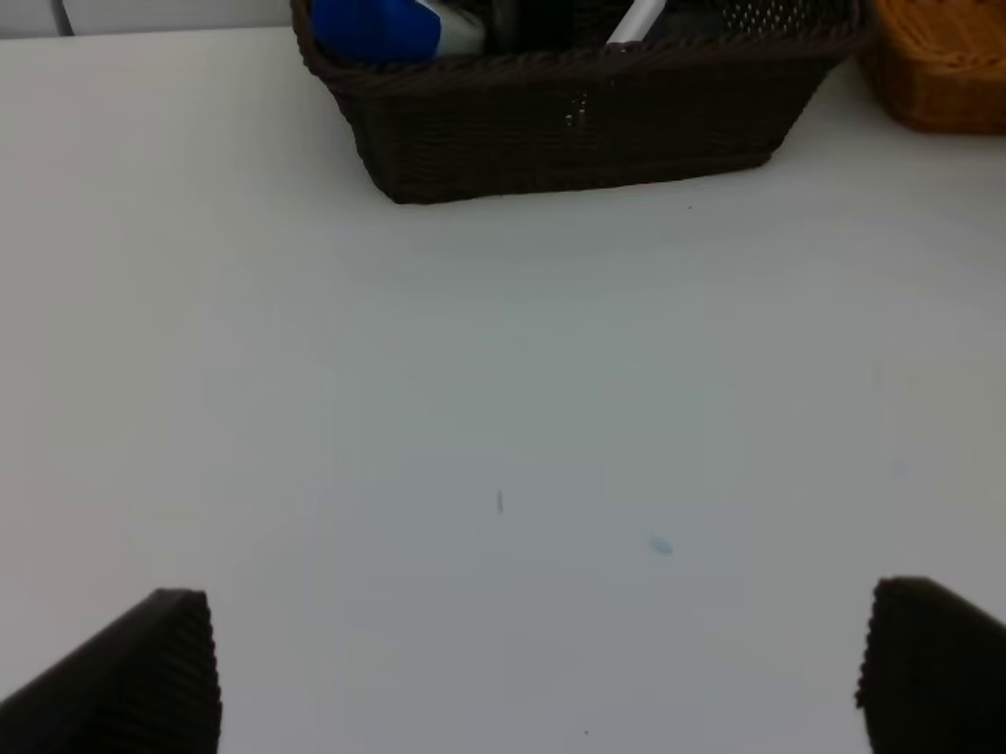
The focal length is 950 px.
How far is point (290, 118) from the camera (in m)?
0.57
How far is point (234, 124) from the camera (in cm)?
56.6
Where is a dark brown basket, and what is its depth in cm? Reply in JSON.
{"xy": [582, 110], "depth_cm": 49.2}
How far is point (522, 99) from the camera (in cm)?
47.6
